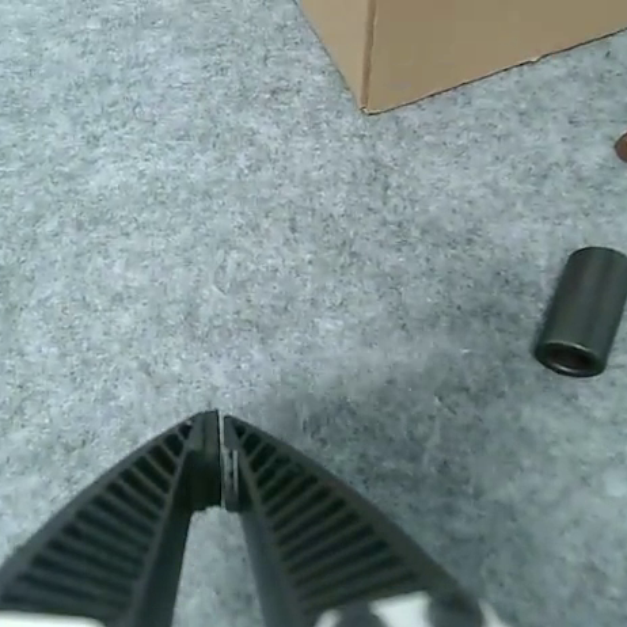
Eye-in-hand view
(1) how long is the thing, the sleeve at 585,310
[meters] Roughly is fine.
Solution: 0.03
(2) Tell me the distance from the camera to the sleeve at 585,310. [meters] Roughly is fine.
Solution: 0.15
